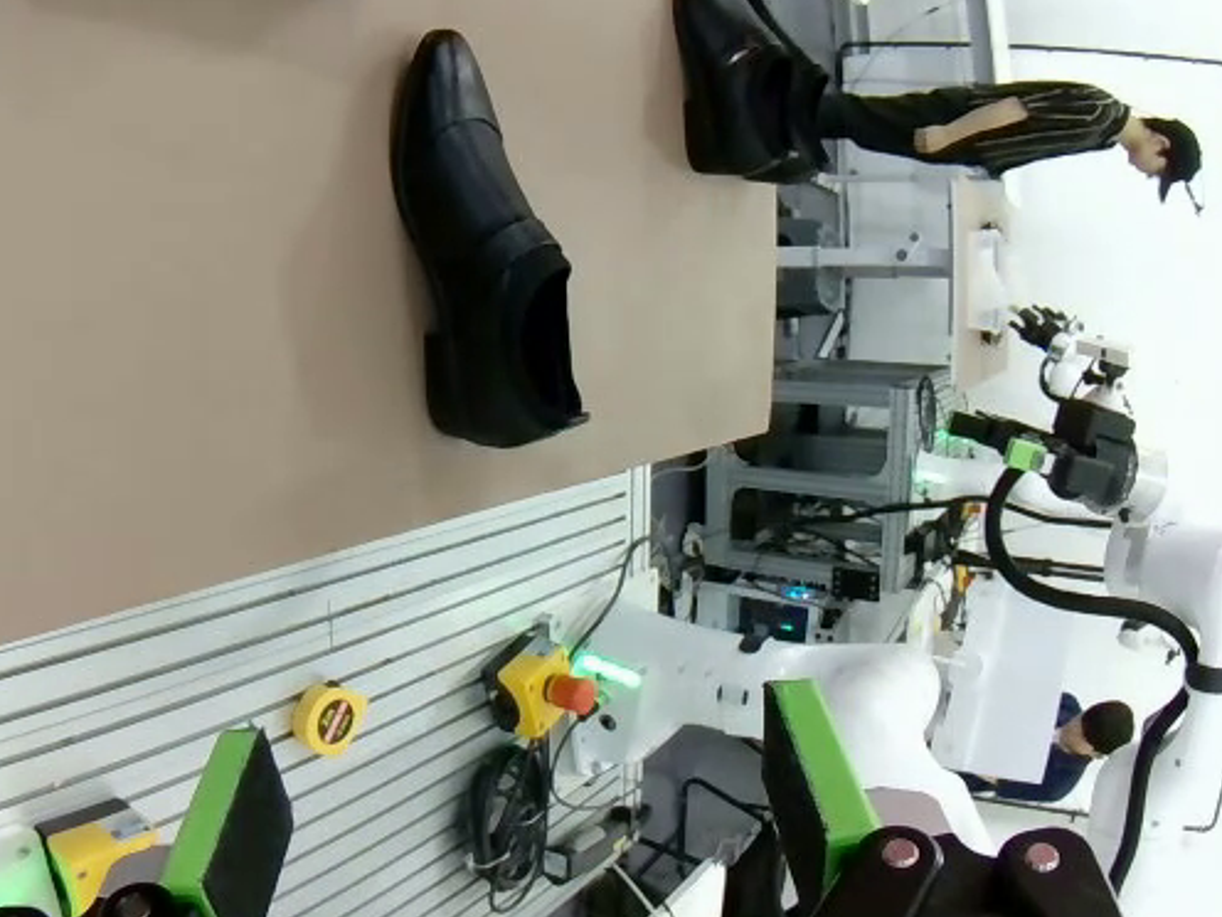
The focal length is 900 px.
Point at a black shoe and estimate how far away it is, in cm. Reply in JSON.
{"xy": [496, 348], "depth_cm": 53.7}
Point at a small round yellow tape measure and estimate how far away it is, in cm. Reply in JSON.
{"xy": [326, 716], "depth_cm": 72.5}
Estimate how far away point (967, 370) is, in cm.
231.1
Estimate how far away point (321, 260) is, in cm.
51.3
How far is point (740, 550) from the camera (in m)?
2.935
